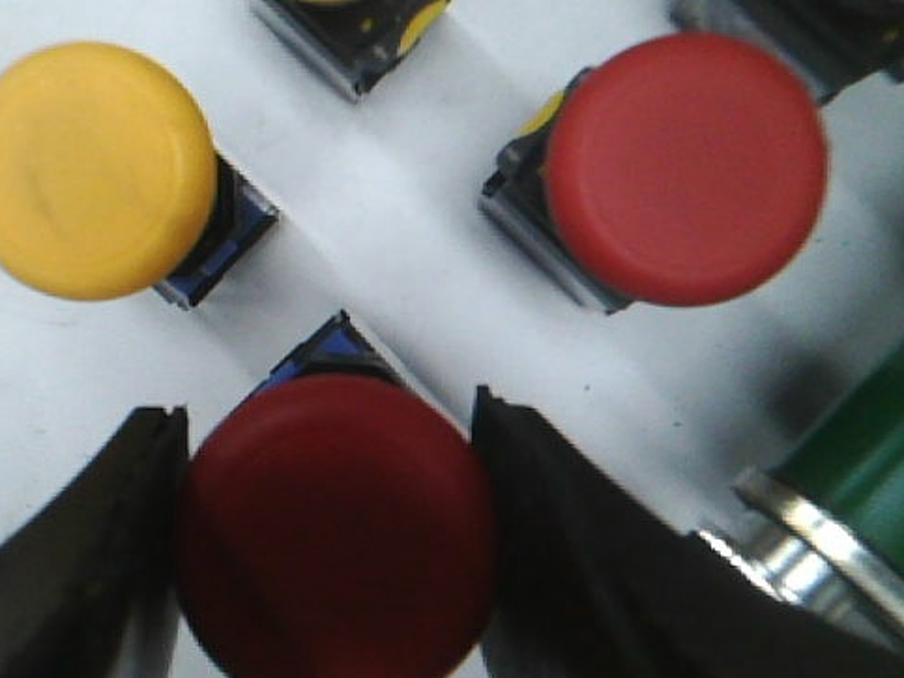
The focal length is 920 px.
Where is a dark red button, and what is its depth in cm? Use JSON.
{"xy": [335, 544], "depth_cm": 10.2}
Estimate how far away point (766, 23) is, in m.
0.17
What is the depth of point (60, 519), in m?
0.09
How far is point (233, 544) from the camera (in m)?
0.10
